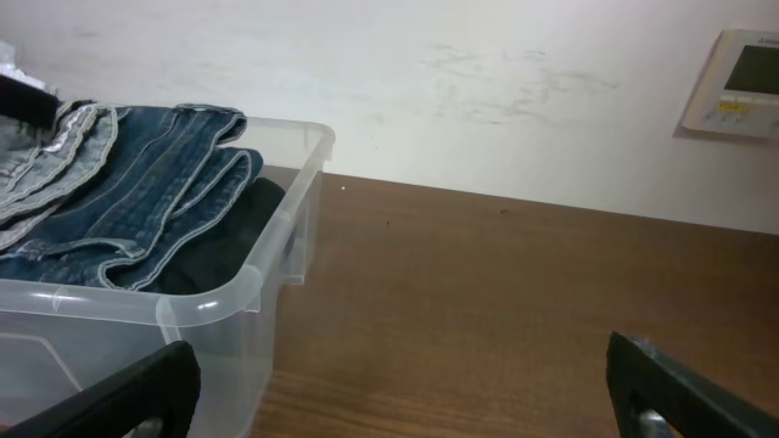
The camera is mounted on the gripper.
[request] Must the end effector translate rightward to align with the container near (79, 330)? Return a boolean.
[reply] False
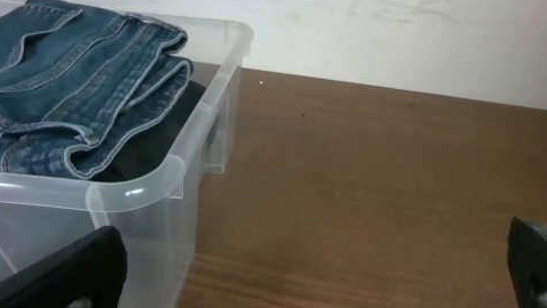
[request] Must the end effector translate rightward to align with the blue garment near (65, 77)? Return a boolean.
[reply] False
